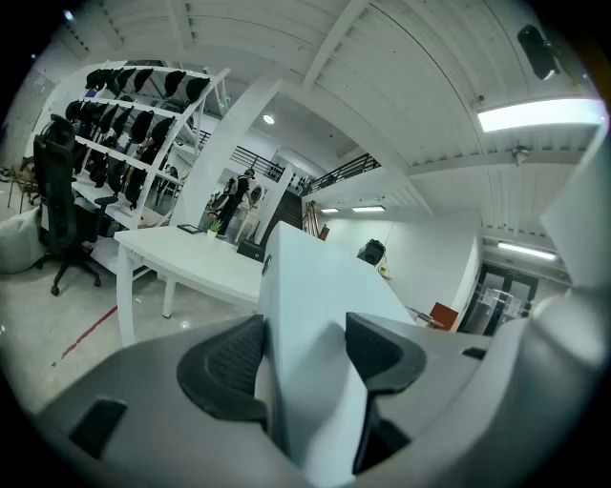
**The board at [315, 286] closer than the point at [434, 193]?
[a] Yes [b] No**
[a] Yes

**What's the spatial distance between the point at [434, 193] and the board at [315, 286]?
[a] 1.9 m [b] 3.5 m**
[b] 3.5 m

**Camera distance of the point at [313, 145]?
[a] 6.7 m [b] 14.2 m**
[a] 6.7 m

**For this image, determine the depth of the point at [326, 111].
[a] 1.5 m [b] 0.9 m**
[a] 1.5 m

